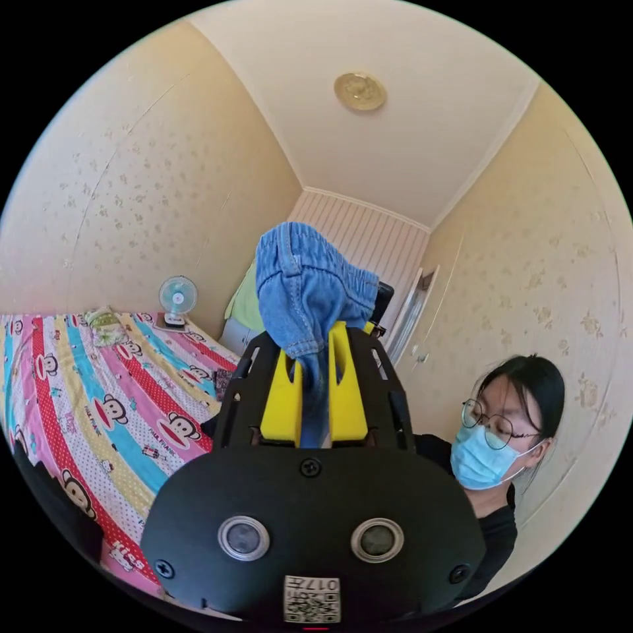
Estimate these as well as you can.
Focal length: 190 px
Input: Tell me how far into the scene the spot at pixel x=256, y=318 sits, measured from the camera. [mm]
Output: 2335 mm
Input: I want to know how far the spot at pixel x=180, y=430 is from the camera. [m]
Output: 0.627 m
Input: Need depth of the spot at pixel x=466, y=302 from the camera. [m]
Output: 0.937 m
